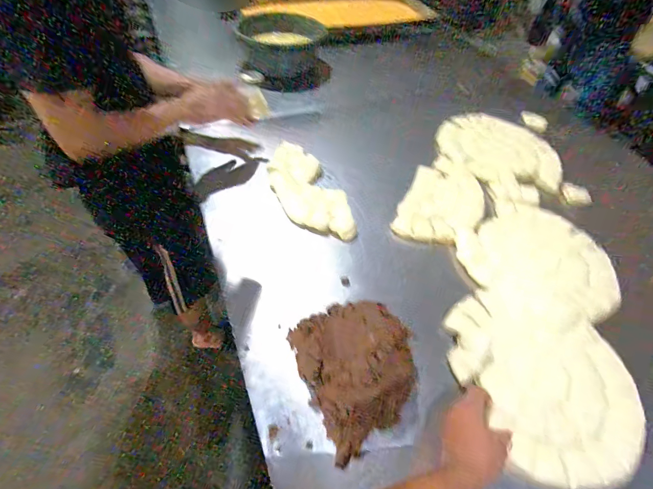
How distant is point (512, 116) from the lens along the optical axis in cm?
111.5

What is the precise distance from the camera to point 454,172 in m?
0.895

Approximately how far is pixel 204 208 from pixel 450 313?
553mm

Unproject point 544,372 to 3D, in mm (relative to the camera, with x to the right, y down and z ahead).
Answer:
(349, 206, 571)

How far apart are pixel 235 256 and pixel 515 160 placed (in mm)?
762

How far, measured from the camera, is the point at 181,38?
1330mm

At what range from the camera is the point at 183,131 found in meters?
0.842

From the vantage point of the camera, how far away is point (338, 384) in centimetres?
52.1

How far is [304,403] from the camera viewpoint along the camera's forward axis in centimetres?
53.6

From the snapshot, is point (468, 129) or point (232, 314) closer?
point (232, 314)

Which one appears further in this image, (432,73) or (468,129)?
(432,73)

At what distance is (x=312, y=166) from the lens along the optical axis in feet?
2.788

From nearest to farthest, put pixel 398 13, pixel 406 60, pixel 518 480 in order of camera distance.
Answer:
1. pixel 518 480
2. pixel 406 60
3. pixel 398 13

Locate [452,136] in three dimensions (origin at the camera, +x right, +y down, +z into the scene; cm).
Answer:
(35.1, -30.2, 98.9)

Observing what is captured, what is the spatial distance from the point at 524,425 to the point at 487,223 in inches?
16.85

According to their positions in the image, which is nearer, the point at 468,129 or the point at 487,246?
the point at 487,246

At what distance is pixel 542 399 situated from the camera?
0.545 meters

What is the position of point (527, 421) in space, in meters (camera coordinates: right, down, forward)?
(0.294, 0.260, 0.521)

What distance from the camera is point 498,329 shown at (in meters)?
0.611

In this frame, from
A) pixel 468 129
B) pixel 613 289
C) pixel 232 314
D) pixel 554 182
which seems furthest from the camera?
pixel 468 129

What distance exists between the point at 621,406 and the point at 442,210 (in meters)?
0.456

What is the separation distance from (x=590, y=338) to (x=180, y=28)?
62.11 inches

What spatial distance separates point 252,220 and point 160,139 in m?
0.297
